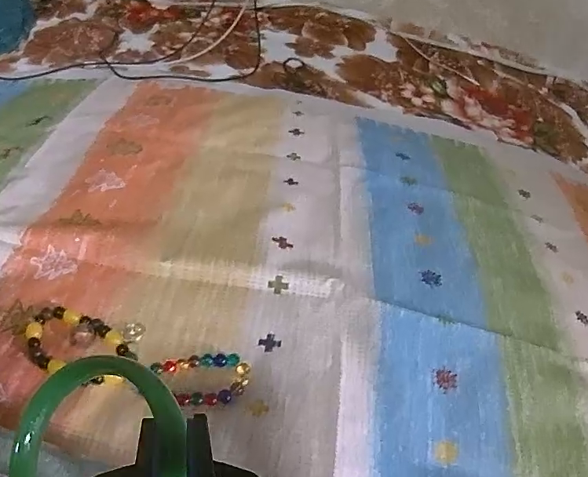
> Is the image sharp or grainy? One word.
Grainy
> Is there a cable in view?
Yes, a dark cable lies near the top left.
> Which has the larger distance to the camera, the striped cloth at x=418, y=278 or the spot at x=494, y=169?
The spot at x=494, y=169.
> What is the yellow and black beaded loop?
A beaded bracelet
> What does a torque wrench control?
How tightly a fastener is turned
